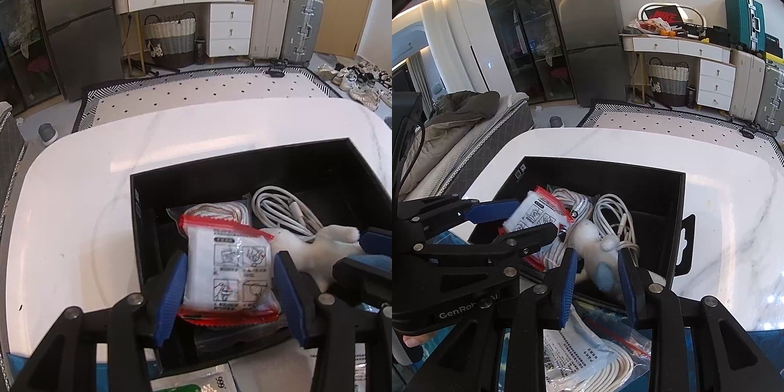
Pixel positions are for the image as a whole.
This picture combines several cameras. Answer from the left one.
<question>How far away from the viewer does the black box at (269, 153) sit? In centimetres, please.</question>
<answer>It's roughly 14.4 centimetres from the lens.</answer>
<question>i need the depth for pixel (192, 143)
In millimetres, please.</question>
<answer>I'd estimate 251 millimetres.</answer>
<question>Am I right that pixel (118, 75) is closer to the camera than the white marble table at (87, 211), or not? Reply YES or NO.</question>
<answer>NO</answer>
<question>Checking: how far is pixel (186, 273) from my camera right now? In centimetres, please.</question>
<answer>Somewhere near 10.7 centimetres.</answer>
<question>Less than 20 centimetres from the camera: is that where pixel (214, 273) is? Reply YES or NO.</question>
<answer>YES</answer>
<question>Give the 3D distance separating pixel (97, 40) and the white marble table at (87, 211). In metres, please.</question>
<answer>I get 1.562 metres.</answer>
